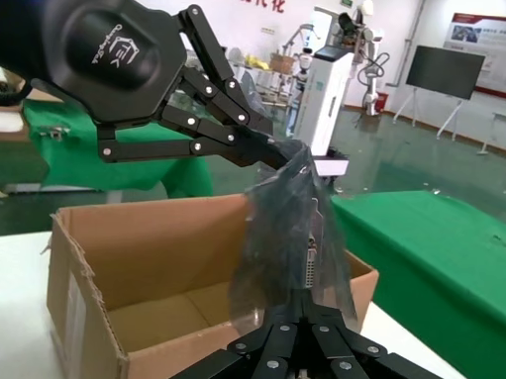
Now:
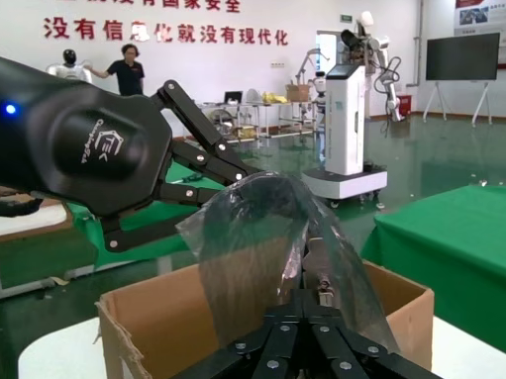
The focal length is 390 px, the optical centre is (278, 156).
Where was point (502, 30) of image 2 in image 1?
[488, 54]
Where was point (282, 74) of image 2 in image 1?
[270, 41]
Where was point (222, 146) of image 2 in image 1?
[232, 84]
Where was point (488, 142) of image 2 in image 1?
[447, 156]
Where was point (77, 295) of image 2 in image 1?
[12, 211]
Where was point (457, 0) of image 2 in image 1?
[456, 14]
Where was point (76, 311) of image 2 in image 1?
[9, 225]
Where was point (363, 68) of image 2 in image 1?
[352, 56]
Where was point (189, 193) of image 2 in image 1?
[191, 121]
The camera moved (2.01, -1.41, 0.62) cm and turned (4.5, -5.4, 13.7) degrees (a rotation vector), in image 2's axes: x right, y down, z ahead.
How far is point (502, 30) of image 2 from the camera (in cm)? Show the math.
Same point in image 1: (488, 54)
Lens distortion: small
With the camera's turn undone = (488, 54) rotated by (-4.5, 5.4, -13.7) degrees = (504, 29)
Disparity in x = 504 − 502 = 2 px, too small to triangulate
Depth ≈ 637.9 cm
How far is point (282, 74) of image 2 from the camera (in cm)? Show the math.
Same point in image 1: (270, 41)
Lens distortion: small
With the camera's turn undone = (270, 41) rotated by (-4.5, 5.4, -13.7) degrees = (283, 74)
Disparity in x = 283 − 282 = 1 px, too small to triangulate
Depth ≈ 637.5 cm
